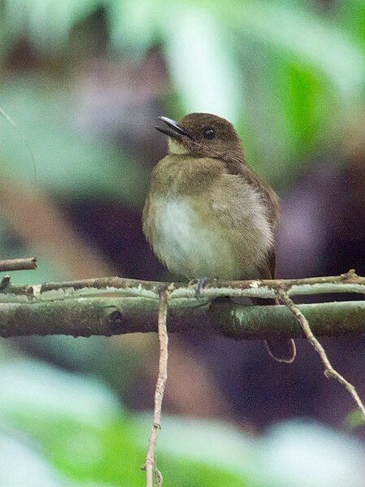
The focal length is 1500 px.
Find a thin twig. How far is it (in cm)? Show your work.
Position in the image: (158, 393)
Edges: (151, 486), (166, 289)
Size in the image = √((166 − 151)² + (486 − 289)²) = 198 px
Physical size ≈ 8.2 cm
Depth = focal length × physical size / size in the image = 1500 × 8.2 / 198 = 62.1 cm
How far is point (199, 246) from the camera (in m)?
0.854
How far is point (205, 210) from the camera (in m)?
0.850
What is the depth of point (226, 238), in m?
0.854
